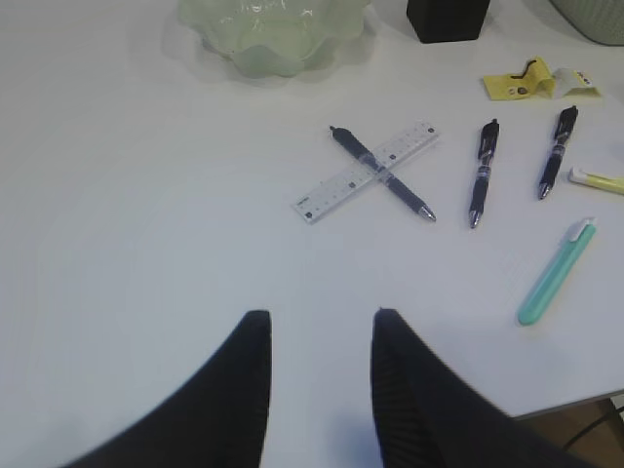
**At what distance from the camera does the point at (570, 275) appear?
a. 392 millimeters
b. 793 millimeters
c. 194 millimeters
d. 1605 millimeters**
a.

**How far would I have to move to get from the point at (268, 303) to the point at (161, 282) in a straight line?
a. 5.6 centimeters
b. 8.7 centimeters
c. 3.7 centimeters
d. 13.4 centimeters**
b.

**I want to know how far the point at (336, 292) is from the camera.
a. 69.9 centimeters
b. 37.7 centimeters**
b.

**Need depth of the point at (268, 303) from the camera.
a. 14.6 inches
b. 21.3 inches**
a.

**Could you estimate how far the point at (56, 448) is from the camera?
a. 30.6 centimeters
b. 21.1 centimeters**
a.

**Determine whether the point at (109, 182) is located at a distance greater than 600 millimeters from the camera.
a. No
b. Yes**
a.

